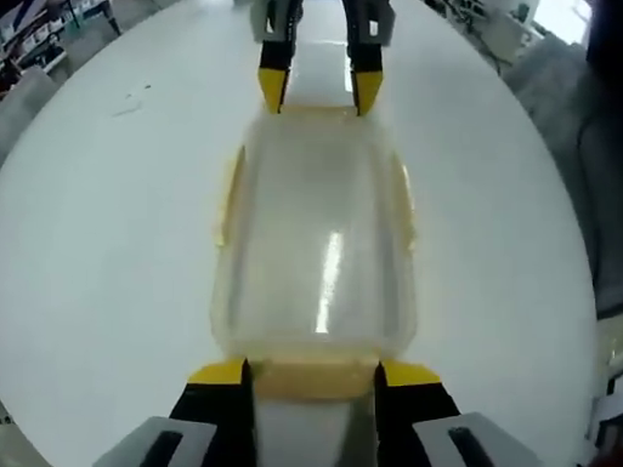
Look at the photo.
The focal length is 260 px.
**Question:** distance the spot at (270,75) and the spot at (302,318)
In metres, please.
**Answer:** 0.173 metres.

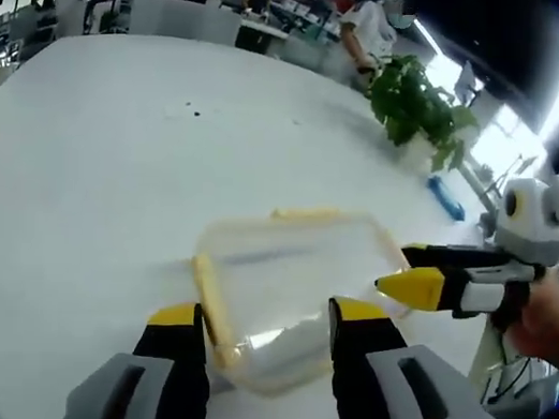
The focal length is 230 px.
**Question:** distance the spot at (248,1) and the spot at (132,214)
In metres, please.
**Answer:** 4.067 metres.

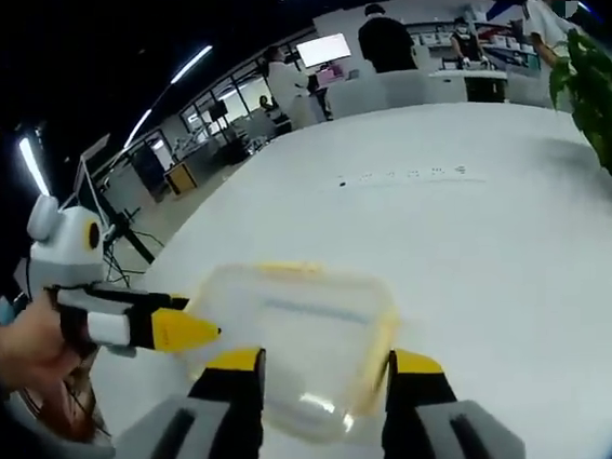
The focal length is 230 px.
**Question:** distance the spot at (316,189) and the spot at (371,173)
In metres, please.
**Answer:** 0.108 metres.

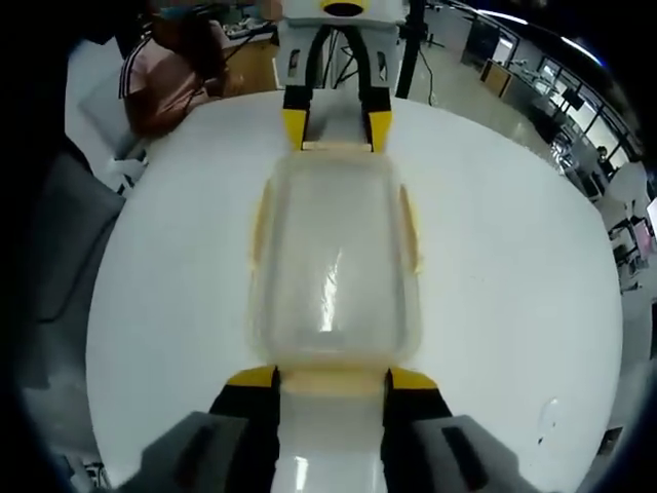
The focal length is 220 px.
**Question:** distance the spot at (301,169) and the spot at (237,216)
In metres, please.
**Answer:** 0.073 metres.

